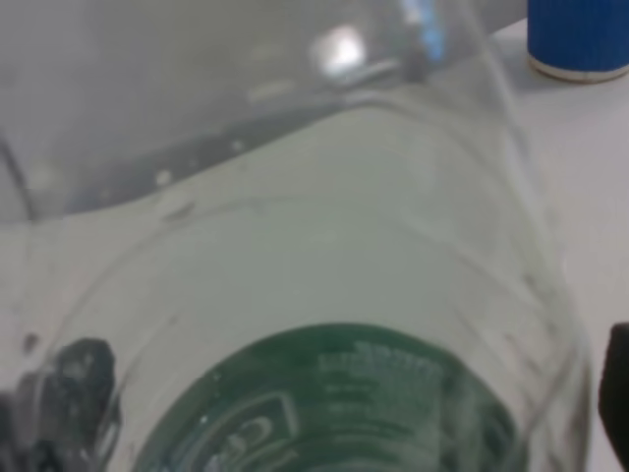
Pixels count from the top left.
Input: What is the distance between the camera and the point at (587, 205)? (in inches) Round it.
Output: 10 in
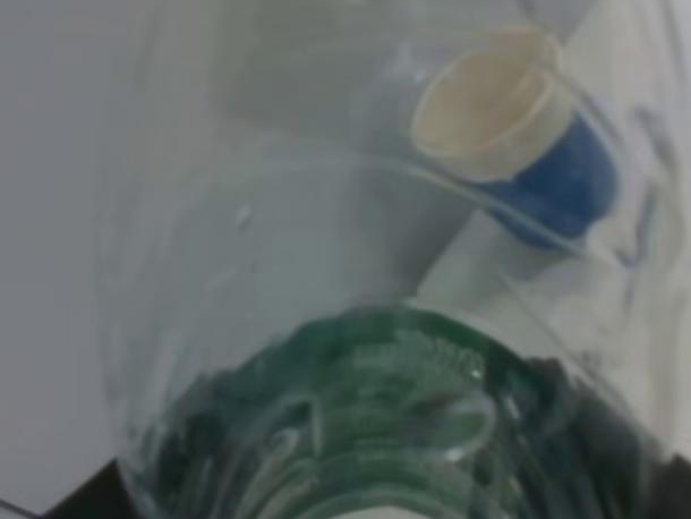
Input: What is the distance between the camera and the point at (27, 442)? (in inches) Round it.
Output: 14 in
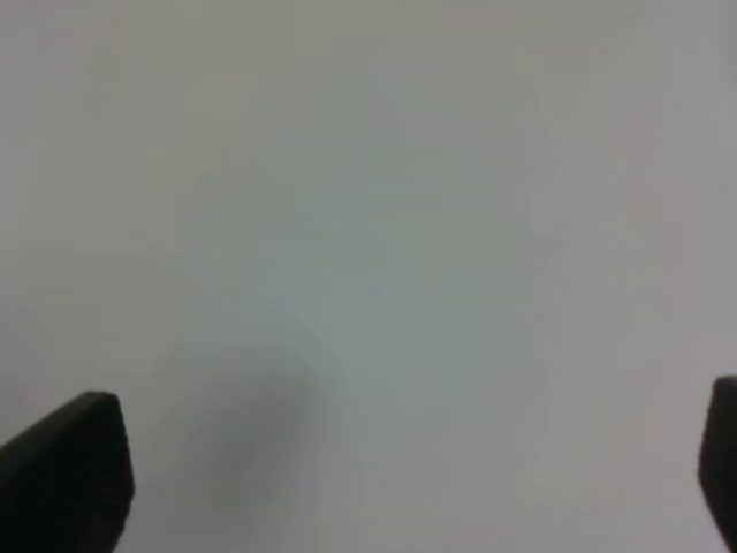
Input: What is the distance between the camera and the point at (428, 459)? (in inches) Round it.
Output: 8 in
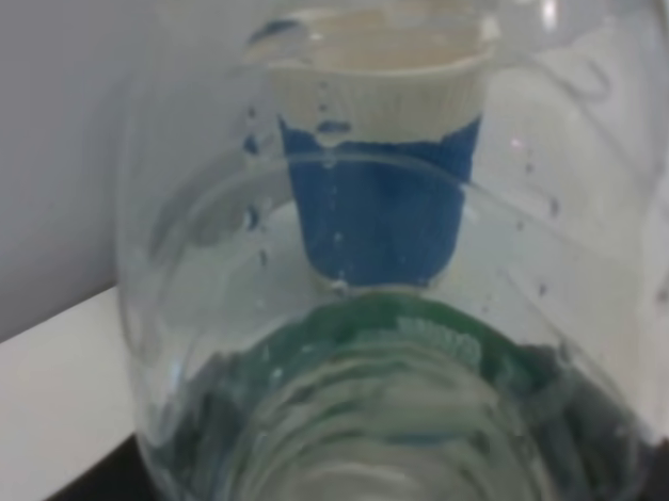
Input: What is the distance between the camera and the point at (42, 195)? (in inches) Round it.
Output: 11 in
